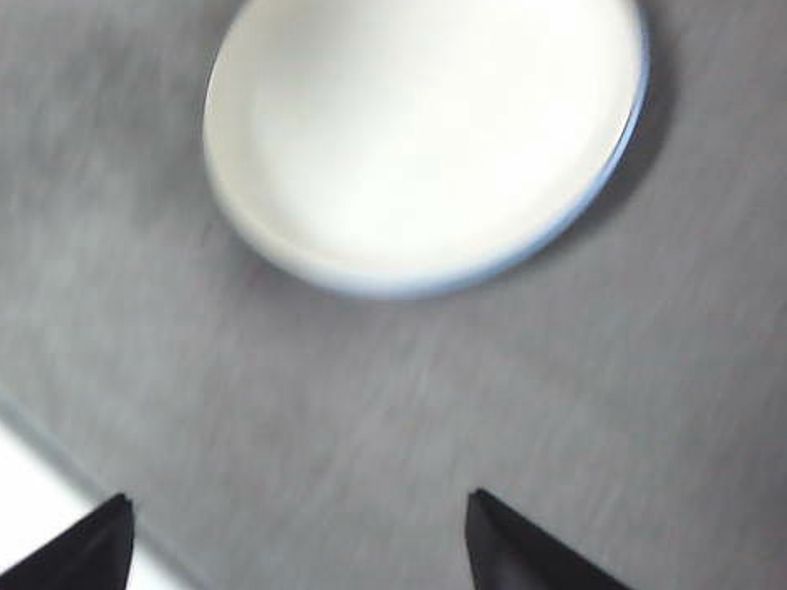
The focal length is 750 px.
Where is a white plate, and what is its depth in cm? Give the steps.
Position in the image: (424, 103)
Edges: (206, 119), (635, 119)
Span in the image = 635 - 206 = 429 px
True span ≈ 20.8 cm
Distance = focal length * true span / span in the image = 750 * 20.8 / 429 = 36.4 cm
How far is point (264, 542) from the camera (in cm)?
35.2
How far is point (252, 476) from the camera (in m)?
0.363
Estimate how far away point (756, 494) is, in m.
0.277
